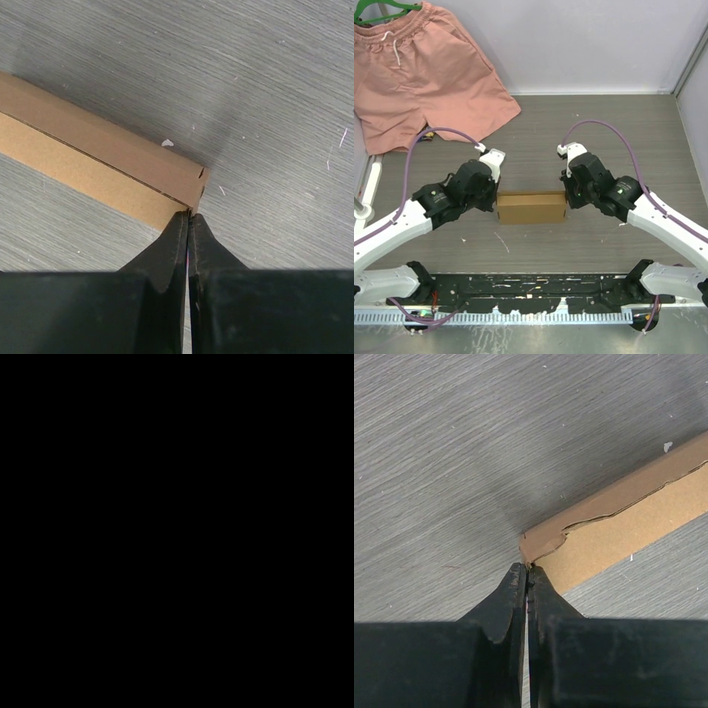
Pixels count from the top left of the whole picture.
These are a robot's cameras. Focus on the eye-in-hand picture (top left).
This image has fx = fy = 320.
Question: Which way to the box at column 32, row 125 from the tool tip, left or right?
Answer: The box at column 32, row 125 lies to the gripper's left.

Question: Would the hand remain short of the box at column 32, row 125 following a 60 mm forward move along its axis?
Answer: no

